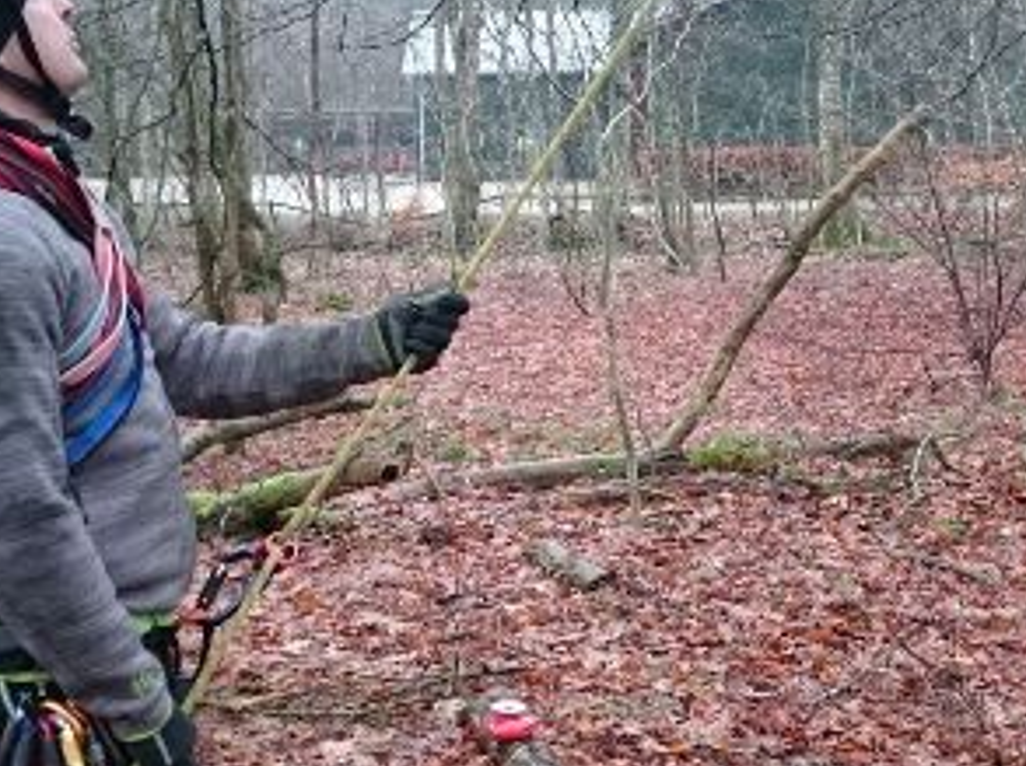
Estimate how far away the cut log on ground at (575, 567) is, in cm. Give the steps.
Opposite edges: (531, 541), (606, 585)
Physical size ≈ 36.5 cm
Size in the image = √((606 − 531)² + (585 − 541)²) = 87 px
Focal length ≈ 1670 px
Depth = focal length × physical size / size in the image = 1670 × 36.5 / 87 = 700.6 cm
